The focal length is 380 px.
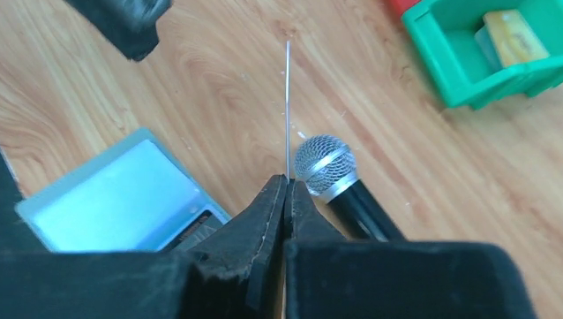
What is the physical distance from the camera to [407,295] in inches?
1.22

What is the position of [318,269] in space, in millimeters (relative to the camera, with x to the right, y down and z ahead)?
(3, 9, 33)

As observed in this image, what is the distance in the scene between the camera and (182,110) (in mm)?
333

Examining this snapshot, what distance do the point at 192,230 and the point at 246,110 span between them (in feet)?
0.394

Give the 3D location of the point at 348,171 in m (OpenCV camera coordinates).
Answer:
(0.052, 0.009, 0.290)

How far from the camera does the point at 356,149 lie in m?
0.354

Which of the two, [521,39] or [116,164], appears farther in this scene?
[521,39]

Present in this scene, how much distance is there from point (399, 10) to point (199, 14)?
8.52 inches

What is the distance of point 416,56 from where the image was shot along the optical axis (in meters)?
0.424

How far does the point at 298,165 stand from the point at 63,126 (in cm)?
18.8

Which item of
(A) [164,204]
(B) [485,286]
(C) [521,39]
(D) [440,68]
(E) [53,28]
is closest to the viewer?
(B) [485,286]

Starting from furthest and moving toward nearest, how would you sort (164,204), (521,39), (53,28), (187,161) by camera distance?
(521,39), (53,28), (187,161), (164,204)

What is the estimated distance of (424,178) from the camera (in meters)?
0.358

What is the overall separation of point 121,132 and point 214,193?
3.61 inches

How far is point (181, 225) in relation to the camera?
0.282m

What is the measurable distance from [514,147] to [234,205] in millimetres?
311

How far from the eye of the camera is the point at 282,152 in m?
0.337

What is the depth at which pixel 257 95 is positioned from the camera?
14.01 inches

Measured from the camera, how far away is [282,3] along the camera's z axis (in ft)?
1.353

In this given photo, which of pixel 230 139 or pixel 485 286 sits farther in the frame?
pixel 230 139

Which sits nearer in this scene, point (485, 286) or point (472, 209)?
point (485, 286)

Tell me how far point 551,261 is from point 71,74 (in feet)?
1.534

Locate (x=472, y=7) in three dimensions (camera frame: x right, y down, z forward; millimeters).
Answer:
(219, -174, 412)
